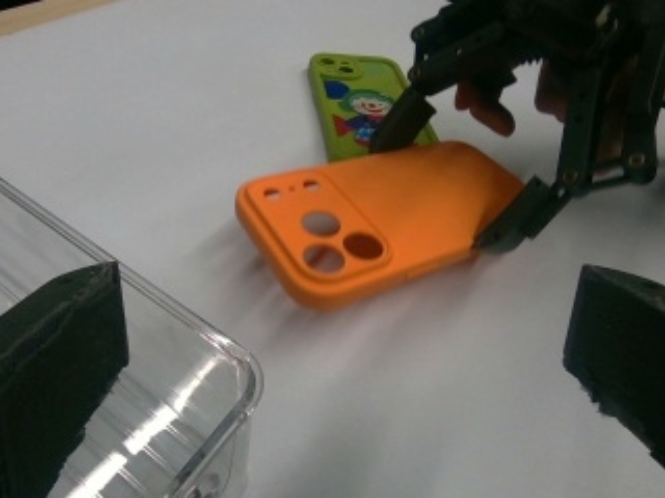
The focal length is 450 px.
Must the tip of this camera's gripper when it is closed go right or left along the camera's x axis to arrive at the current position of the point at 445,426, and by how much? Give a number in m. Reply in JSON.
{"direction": "right", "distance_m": 0.043}

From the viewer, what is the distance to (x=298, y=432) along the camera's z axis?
6.78 inches

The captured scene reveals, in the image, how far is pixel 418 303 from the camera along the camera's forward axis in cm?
22.5

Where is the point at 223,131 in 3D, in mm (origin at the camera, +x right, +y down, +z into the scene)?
(-73, -78, 297)

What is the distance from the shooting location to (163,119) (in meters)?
0.30

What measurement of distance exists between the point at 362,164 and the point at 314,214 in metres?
0.05

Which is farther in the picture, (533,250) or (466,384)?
(533,250)

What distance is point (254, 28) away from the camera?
415 mm

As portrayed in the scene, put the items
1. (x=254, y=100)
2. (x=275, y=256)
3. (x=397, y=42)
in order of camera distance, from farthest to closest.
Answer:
(x=397, y=42), (x=254, y=100), (x=275, y=256)

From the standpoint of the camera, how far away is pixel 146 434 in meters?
0.16

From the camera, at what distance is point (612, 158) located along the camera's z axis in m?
0.18

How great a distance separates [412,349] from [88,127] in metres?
0.24

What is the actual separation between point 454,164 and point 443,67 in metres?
0.05

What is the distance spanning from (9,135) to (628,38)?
326mm

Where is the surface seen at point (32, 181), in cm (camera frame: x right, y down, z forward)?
(-16.7, -3.8, 24.0)

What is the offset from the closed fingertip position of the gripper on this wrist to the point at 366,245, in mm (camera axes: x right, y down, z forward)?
(12, -9, 79)

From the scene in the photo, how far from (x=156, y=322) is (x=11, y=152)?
0.15m

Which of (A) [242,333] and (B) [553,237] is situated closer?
(A) [242,333]

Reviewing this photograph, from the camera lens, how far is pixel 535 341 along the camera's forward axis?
0.22 metres

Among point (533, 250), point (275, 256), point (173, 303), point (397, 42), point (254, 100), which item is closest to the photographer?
point (275, 256)

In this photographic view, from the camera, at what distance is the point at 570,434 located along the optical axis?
0.628 ft

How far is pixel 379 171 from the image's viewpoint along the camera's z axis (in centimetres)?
22.9

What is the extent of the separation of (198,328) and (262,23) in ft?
1.11

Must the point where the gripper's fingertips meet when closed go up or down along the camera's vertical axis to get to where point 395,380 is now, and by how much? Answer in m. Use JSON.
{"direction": "down", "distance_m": 0.049}

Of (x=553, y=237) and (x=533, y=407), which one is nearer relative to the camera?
(x=533, y=407)

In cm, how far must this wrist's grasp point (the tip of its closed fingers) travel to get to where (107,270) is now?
5.6

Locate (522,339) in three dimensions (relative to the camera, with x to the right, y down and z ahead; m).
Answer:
(0.090, 0.043, 0.220)
